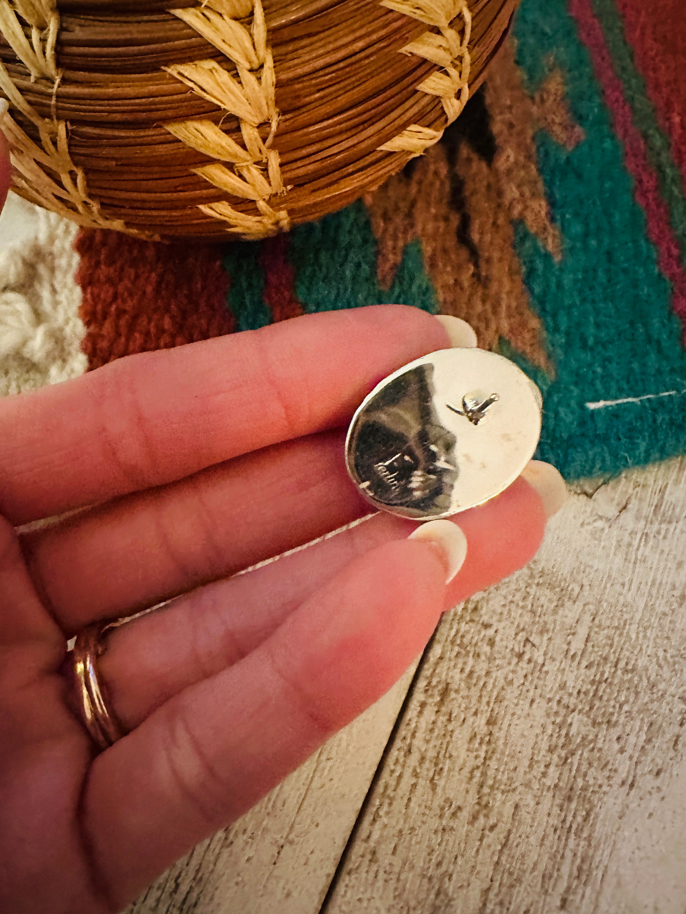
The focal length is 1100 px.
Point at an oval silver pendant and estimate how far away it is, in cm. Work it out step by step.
Position in the image: (444, 434)
Endpoints: (353, 480), (536, 387)
Span in pixels = √((536 − 353)² + (480 − 387)²) = 205 px
Real span ≈ 2.8 cm
Depth = focal length × real span ÷ span in pixels = 1100 × 2.8 ÷ 205 = 15.0 cm
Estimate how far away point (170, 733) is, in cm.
13.4
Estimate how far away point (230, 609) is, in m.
0.150
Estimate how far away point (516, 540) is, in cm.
15.1
